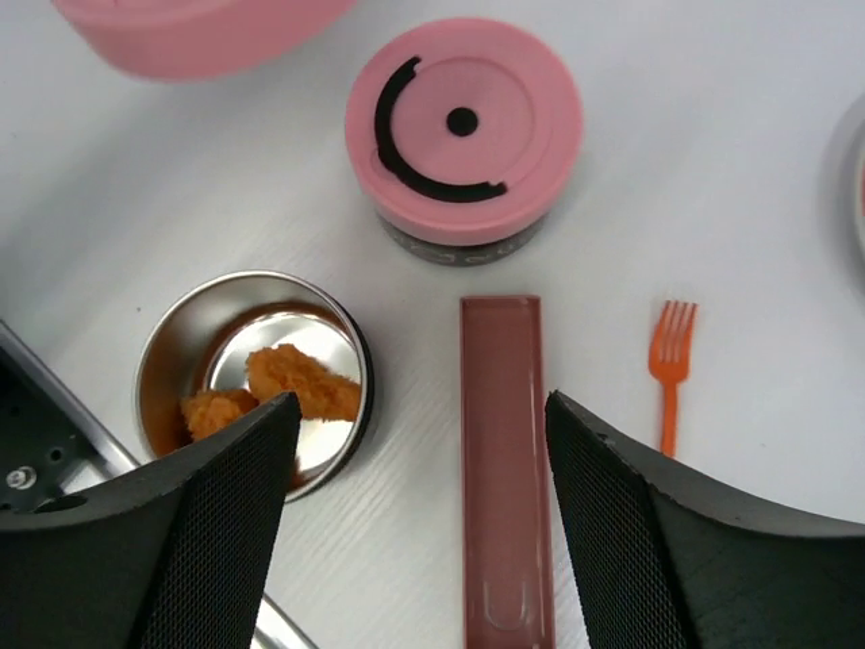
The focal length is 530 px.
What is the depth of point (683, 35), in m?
0.355
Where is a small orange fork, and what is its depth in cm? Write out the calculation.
Position in the image: (669, 367)
Edge pixels: (659, 438), (677, 300)
Apparent size = sqrt((677 - 659)^2 + (438 - 300)^2) = 139 px
Real size: about 8.2 cm
Depth = focal length * real size / apparent size = 530 * 8.2 / 139 = 31.3 cm
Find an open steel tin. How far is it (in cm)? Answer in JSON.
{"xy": [162, 367], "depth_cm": 28.3}
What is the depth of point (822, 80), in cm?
34.3
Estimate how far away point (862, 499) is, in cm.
29.0
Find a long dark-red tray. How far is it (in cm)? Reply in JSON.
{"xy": [503, 461], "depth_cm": 30.3}
